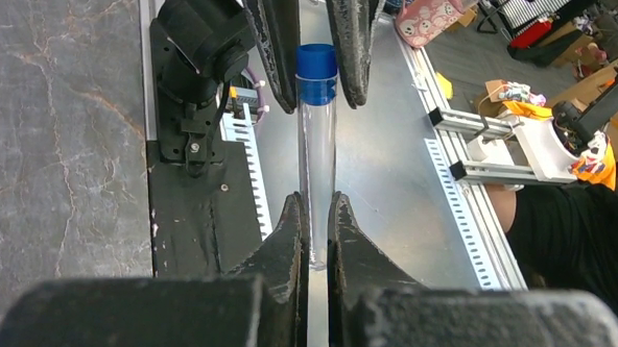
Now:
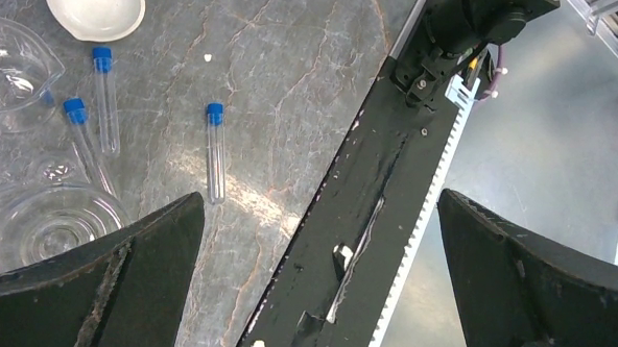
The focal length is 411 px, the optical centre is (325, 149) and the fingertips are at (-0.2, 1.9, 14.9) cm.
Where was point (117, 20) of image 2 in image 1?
out of view
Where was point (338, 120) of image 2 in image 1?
[134, 238]
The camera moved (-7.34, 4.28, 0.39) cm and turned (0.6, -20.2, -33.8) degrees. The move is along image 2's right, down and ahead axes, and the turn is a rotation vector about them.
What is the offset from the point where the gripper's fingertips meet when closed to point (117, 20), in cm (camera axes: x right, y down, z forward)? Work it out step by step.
In image 1: out of view, so can't triangulate
Estimated depth ≈ 31.4 cm
Right of the camera ≈ -16.1 cm
Down from the camera ≈ -10.0 cm
From the fingertips = (right, down, depth) − fingertips = (-16.1, -10.0, 31.4) − (-0.2, 1.9, 14.9) = (-15.9, -11.9, 16.5) cm
Between the fingers? no
